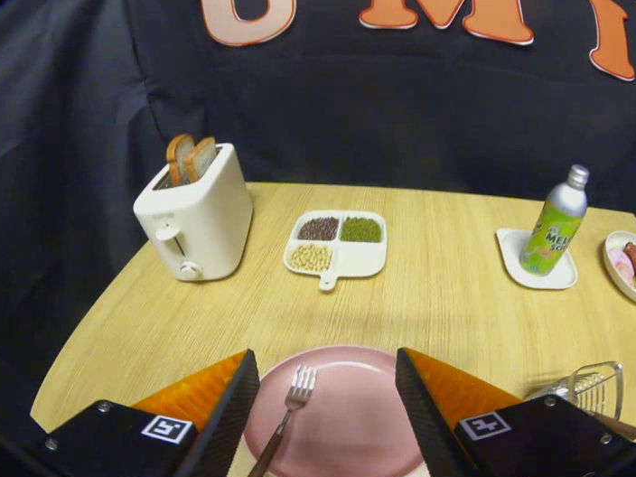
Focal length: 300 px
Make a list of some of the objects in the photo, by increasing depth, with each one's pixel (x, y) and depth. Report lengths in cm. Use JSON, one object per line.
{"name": "green bottle", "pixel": [565, 208], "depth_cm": 29.4}
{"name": "white toaster", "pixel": [199, 229], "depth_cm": 37.6}
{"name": "bread slice", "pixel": [195, 164], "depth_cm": 38.9}
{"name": "bread slice", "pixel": [182, 144], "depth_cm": 39.7}
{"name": "white divided tray", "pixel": [511, 242], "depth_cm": 44.7}
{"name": "white divided tray", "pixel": [349, 259], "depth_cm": 45.1}

